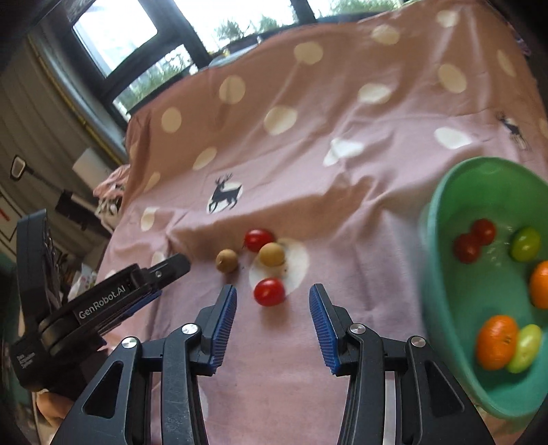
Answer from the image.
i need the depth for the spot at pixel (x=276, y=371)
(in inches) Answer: 6.2
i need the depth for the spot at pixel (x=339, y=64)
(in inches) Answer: 12.6
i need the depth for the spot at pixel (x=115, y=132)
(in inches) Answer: 33.9
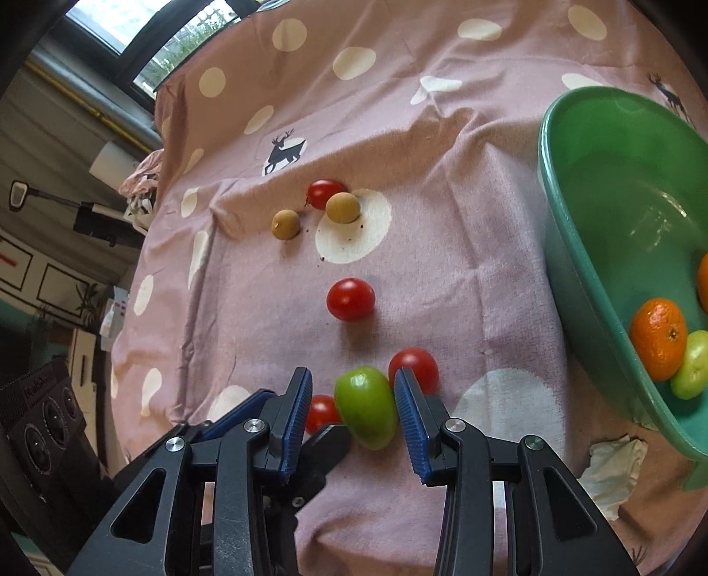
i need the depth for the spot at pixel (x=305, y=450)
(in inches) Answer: 3.5
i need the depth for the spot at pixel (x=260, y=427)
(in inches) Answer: 3.0
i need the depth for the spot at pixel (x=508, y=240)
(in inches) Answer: 4.9
